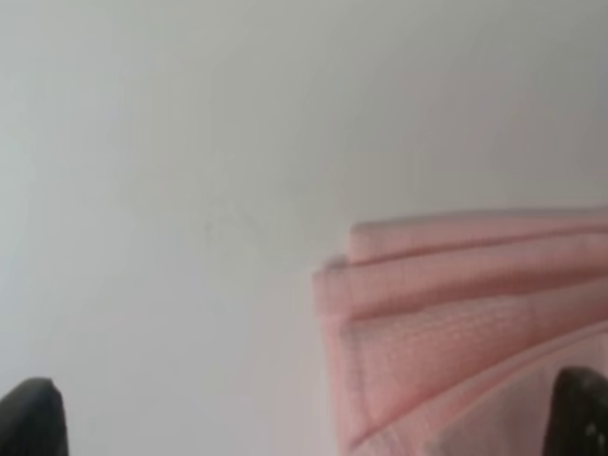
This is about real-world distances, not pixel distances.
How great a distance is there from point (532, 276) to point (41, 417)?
0.136 metres

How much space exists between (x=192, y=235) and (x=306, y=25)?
0.195 feet

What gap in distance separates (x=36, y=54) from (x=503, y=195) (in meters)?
0.120

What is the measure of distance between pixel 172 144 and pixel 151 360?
0.059m

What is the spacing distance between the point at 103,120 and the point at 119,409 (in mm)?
79

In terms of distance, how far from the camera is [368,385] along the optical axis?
0.682ft

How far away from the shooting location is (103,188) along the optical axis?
0.626 feet

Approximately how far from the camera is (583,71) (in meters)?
0.189

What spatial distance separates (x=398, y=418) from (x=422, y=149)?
2.84 inches

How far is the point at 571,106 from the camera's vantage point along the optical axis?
19.2cm

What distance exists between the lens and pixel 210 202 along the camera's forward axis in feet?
0.634

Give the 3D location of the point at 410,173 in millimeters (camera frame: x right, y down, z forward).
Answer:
(27, -14, 194)

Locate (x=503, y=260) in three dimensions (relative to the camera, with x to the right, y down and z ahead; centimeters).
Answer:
(5.2, 0.8, 20.1)

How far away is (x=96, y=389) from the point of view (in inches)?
8.11

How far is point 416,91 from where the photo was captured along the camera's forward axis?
188 millimetres

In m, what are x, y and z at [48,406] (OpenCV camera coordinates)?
(-0.037, 0.026, 0.112)

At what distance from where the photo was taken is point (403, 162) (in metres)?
0.193

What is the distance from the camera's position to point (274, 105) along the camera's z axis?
0.187 m
